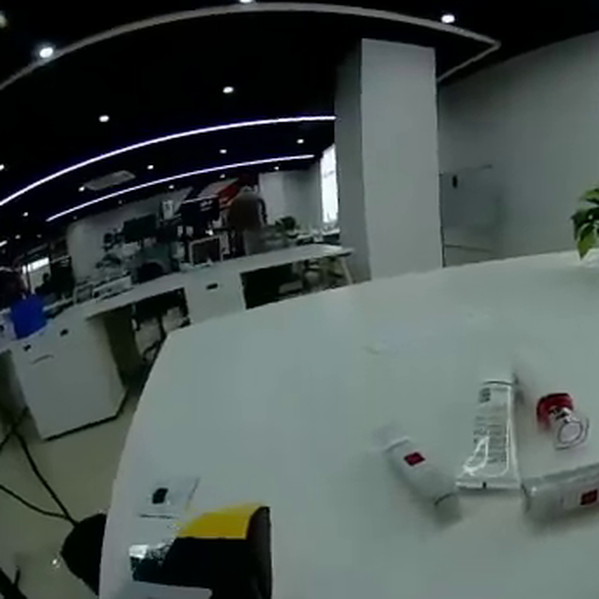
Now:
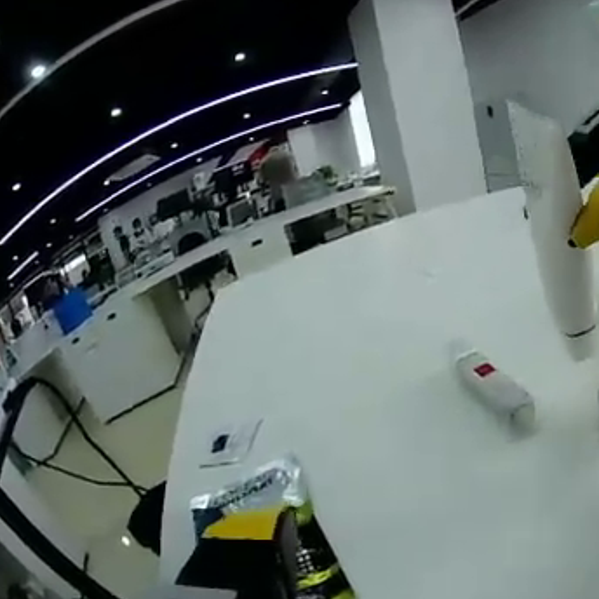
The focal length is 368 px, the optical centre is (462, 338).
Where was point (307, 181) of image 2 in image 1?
[269, 230]
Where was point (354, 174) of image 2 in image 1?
[315, 229]
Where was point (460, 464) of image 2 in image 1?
[386, 545]
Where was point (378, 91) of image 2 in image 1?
[351, 148]
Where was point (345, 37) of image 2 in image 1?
[329, 88]
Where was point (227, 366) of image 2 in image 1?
[171, 416]
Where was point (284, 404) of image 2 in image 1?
[223, 466]
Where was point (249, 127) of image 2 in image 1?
[224, 164]
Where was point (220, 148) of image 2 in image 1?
[192, 179]
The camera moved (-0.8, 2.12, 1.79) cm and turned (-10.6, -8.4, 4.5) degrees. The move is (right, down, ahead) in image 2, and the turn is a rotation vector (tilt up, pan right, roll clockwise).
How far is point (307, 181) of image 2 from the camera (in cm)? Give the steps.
In image 1: (269, 230)
Lens distortion: too large to triangulate
Depth by eye ~ 311.9 cm
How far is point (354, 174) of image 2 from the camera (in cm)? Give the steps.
In image 1: (315, 229)
Lens distortion: too large to triangulate
Depth by eye ~ 478.6 cm
